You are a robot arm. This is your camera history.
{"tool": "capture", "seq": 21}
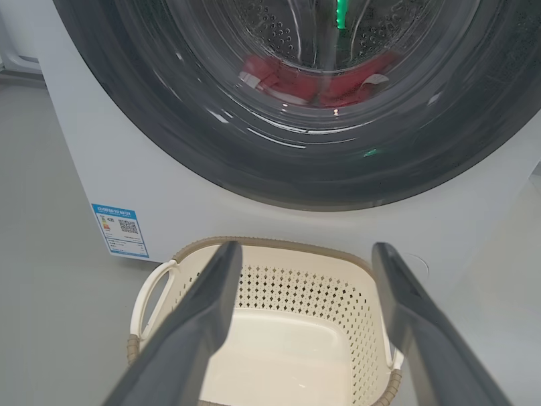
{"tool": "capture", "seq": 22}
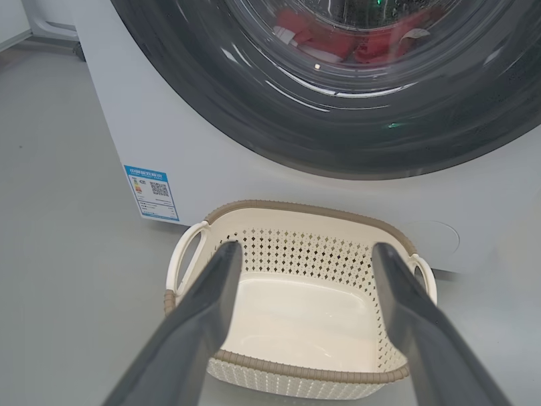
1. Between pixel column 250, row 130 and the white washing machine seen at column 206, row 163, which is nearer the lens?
Pixel column 250, row 130, by the look of it.
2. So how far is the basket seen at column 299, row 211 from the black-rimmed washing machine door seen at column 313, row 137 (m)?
Somewhere around 0.116 metres.
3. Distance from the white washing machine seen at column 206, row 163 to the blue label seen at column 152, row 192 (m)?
Just about 0.121 metres.
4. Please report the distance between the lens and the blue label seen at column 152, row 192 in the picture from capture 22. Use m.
The blue label seen at column 152, row 192 in the picture from capture 22 sits about 0.518 metres away.
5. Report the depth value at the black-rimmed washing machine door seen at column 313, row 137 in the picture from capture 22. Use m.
0.349 metres or so.
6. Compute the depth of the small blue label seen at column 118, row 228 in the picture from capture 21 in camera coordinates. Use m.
Around 0.510 metres.
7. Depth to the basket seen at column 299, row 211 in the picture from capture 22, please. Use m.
Somewhere near 0.431 metres.
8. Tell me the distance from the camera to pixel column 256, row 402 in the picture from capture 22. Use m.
Estimated at 0.383 metres.
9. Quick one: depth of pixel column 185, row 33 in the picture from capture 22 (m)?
The camera is 0.322 metres from pixel column 185, row 33 in the picture from capture 22.
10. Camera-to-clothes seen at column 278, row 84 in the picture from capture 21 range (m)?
Around 0.380 metres.
